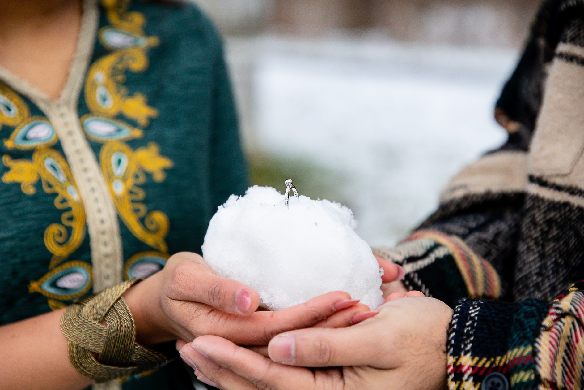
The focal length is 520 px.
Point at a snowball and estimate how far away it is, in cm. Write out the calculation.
Pixel: (291, 249)
Endpoints: (209, 226), (379, 272)
Span in the image = sqrt((379 - 209)^2 + (272 - 226)^2) = 176 px
Physical span: about 11.5 cm
Depth = focal length * physical span / span in the image = 520 * 11.5 / 176 = 34.0 cm
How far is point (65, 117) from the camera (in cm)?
48.9
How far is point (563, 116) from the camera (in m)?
0.397
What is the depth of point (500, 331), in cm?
31.9
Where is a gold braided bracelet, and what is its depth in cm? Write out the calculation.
Pixel: (106, 337)
Endpoints: (80, 301), (132, 374)
Span in the image = sqrt((132 - 80)^2 + (374 - 301)^2) = 90 px
Physical span: about 6.4 cm
Depth = focal length * physical span / span in the image = 520 * 6.4 / 90 = 37.0 cm
